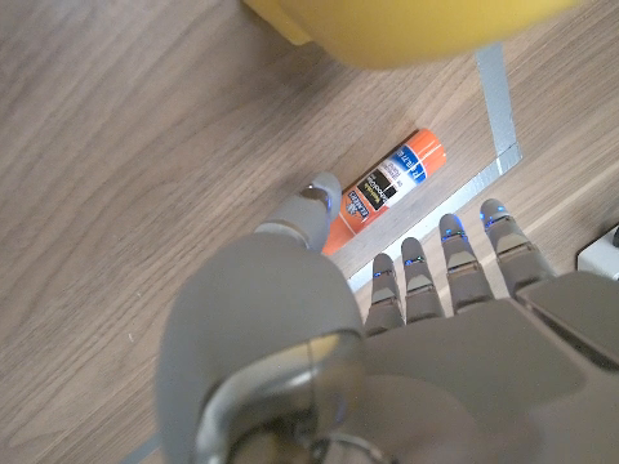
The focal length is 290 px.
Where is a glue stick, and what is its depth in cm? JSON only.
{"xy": [410, 165], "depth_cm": 18.9}
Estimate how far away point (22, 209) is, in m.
0.155
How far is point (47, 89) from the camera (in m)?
0.133
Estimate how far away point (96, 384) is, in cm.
23.5
